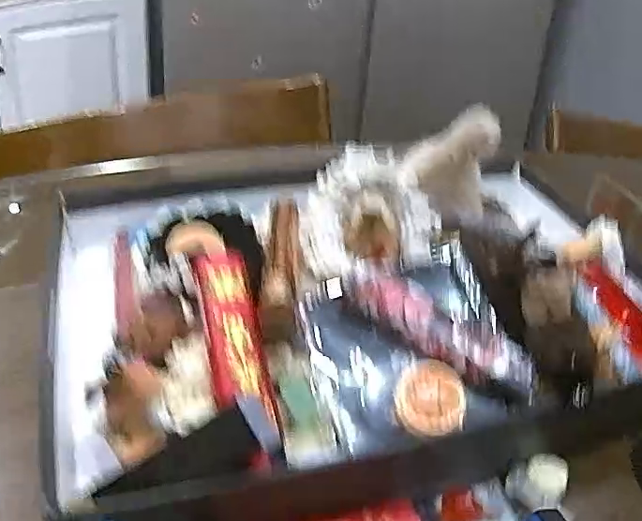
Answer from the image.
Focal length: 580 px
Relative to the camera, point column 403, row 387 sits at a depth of 7.5 inches.
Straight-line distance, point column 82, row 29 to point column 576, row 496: 62.1 inches.
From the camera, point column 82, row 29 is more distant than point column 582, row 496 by 46.2 inches.
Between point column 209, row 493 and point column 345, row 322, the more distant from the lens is point column 345, row 322.
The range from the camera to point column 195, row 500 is 6.2 inches.
